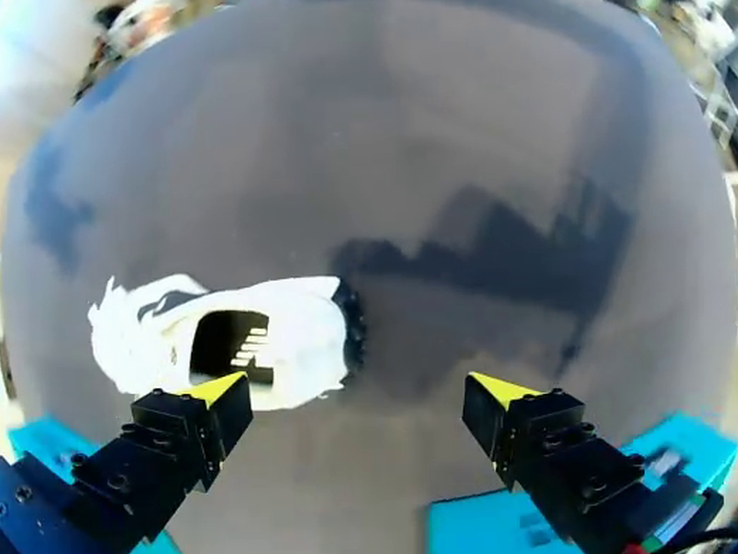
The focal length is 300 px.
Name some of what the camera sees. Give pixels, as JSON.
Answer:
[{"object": "shoe", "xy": [306, 345]}]

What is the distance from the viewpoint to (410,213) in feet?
0.784

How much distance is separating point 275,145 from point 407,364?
22.7 centimetres

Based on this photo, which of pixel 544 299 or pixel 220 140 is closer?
pixel 544 299

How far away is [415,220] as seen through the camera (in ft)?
0.782

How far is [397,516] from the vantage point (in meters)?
0.237

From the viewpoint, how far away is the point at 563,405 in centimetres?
6.6

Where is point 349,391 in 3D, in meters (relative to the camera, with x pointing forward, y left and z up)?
(0.242, 0.016, -0.098)

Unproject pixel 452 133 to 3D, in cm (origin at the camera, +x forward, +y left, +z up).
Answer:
(23.6, -7.5, 12.5)

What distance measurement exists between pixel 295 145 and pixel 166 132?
7.02 inches

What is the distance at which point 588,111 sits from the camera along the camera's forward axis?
0.731 feet

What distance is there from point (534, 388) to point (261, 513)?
32.2 cm

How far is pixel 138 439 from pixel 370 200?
0.226 metres

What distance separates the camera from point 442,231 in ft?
0.776

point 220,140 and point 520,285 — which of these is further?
point 220,140

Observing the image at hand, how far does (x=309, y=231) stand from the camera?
246 millimetres

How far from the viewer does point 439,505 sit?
228mm

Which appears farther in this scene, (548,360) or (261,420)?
(261,420)
